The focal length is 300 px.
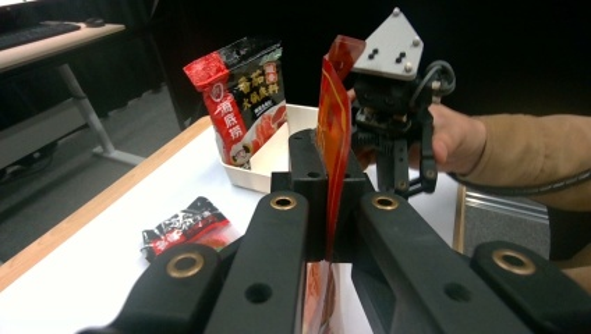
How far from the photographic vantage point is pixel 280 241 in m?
0.064

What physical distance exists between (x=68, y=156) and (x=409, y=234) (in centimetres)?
233.3

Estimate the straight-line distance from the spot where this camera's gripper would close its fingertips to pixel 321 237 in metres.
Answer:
0.031

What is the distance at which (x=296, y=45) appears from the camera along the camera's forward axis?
0.997 meters

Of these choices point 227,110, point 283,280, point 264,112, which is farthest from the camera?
point 264,112

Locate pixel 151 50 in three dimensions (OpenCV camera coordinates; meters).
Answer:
(-1.167, -0.944, 2.433)

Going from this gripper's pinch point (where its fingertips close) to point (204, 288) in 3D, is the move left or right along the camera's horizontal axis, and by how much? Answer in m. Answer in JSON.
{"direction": "left", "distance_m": 0.021}

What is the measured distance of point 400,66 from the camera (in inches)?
8.99

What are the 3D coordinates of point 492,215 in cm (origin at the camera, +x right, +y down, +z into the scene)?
(85.7, 20.8, 130.7)

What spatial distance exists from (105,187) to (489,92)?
5.819 feet

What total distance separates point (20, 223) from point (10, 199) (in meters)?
0.256

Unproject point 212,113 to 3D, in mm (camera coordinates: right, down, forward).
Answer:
(-115, -75, 419)

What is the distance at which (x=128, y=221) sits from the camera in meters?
0.464

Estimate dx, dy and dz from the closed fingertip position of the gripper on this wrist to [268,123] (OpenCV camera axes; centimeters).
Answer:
(-5.0, -6.8, 39.1)

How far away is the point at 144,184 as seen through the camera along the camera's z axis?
53.4cm

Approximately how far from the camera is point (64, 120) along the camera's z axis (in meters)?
1.587

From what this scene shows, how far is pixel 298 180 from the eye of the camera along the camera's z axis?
86mm

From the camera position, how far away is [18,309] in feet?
1.181

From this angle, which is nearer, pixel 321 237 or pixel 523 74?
pixel 321 237

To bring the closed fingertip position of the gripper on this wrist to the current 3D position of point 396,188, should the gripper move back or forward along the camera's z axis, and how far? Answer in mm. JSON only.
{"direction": "forward", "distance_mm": 111}

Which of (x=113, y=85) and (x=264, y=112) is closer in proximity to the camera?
(x=264, y=112)

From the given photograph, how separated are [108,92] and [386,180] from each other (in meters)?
2.501

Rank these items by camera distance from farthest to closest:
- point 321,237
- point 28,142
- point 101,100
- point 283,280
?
1. point 101,100
2. point 28,142
3. point 321,237
4. point 283,280

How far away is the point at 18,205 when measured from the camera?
1542 millimetres

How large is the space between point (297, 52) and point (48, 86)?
1.707 metres

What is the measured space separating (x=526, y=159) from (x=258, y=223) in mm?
337

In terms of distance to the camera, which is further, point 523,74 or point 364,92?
point 523,74
